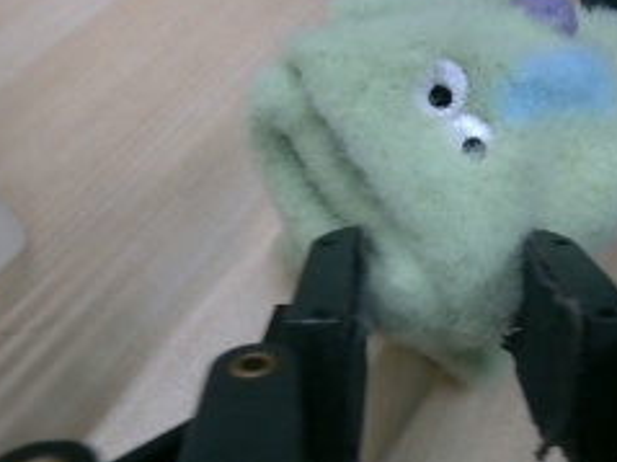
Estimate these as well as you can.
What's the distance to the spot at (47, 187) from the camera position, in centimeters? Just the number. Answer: 15.4
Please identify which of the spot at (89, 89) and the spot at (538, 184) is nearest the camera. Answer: spot at (538, 184)
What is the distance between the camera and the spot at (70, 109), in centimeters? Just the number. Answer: 16.6
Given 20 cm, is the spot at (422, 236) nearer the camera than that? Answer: yes
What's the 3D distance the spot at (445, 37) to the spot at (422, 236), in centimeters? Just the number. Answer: 4.0
